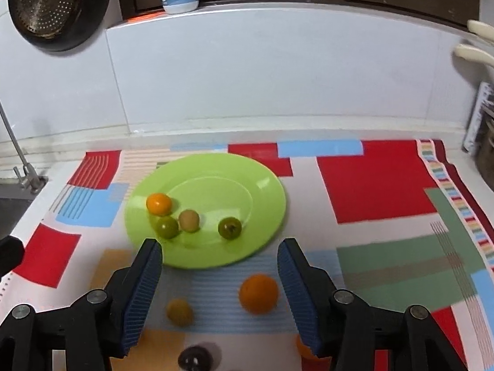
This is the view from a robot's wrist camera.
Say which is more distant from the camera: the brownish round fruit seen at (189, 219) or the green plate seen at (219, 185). Of the brownish round fruit seen at (189, 219) and the green plate seen at (219, 185), the one with the larger depth is the green plate.
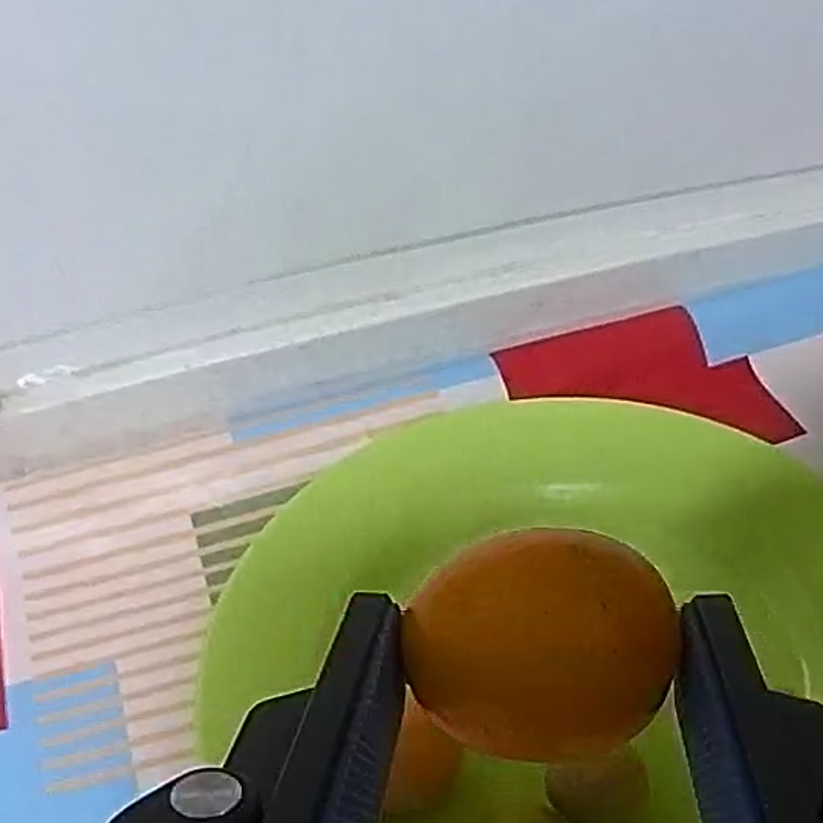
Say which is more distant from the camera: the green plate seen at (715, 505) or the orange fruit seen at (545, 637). Of the green plate seen at (715, 505) and the orange fruit seen at (545, 637), the one with the larger depth is the green plate.
